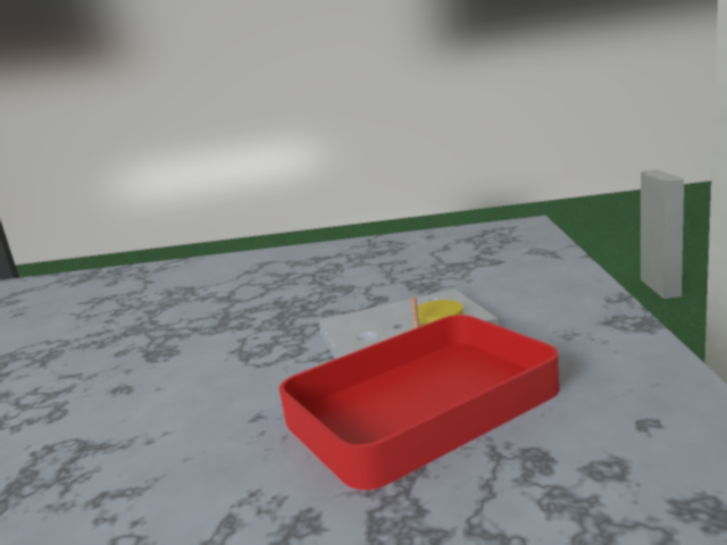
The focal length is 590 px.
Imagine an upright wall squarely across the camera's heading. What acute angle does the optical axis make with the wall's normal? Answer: 17 deg
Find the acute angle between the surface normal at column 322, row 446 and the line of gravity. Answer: 90 deg
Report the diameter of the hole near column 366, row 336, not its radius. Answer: 2.1 cm
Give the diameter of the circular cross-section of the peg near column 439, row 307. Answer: 4.8 cm
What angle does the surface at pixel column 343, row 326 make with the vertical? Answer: 90 deg
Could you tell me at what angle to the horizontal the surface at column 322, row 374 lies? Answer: 89 deg
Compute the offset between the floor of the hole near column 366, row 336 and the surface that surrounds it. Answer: 0.3 cm
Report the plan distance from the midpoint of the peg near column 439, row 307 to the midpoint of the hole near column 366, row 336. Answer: 8.1 cm
